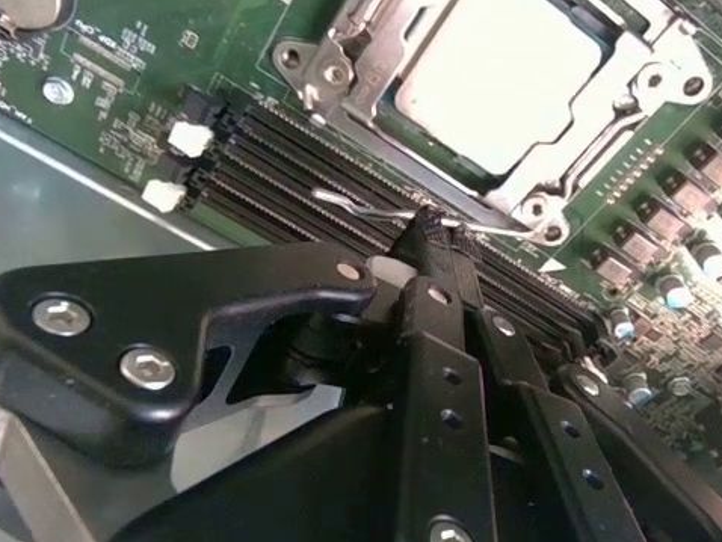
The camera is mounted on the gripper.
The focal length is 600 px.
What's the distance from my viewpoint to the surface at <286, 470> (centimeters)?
The camera is 7.0 centimeters from the surface at <286, 470>.

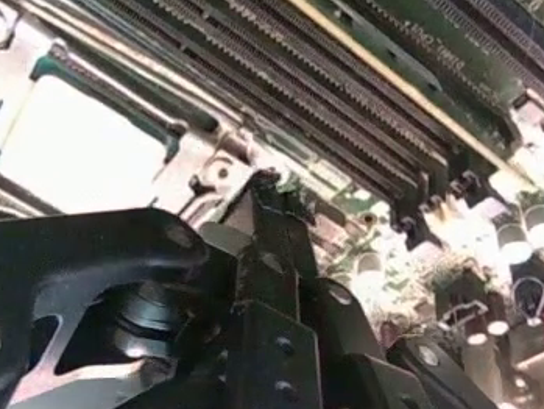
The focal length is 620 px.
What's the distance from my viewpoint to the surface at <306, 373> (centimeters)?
The camera is 8.6 centimeters from the surface at <306, 373>.

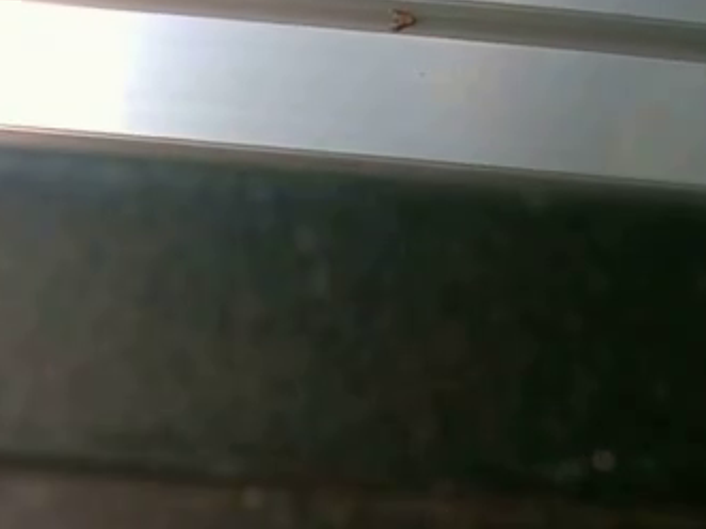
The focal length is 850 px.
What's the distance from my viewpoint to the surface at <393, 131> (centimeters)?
The camera is 20.1 centimeters from the surface at <393, 131>.

